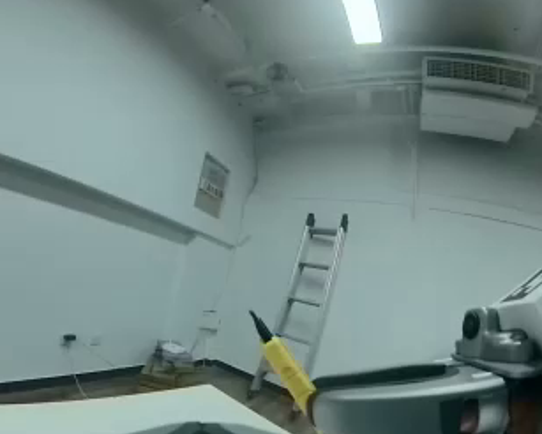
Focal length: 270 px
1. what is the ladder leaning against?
the back wall
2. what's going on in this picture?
a gripper holds a yellow tool with a black tip near a pale tabletop, in a white-walled room with some things along the walls and ceiling.
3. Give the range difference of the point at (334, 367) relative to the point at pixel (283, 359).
2.05 m.
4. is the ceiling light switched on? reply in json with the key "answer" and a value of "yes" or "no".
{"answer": "yes"}
